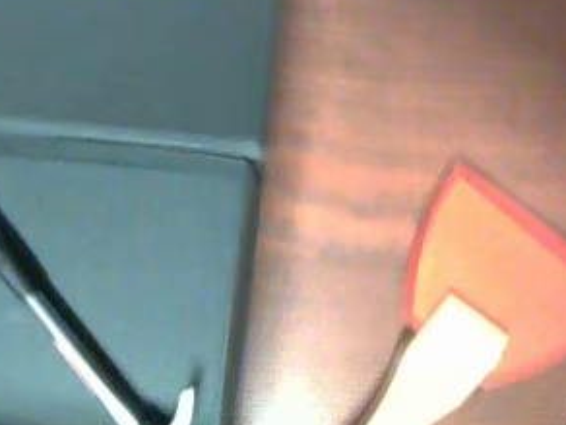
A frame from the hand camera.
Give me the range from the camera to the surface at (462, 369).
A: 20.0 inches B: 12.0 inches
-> B: 12.0 inches
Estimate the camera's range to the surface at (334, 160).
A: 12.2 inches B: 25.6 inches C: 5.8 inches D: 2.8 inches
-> A: 12.2 inches
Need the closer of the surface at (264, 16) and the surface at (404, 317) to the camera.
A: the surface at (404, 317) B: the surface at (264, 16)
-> B: the surface at (264, 16)
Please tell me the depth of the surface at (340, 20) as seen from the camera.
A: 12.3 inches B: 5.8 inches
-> A: 12.3 inches
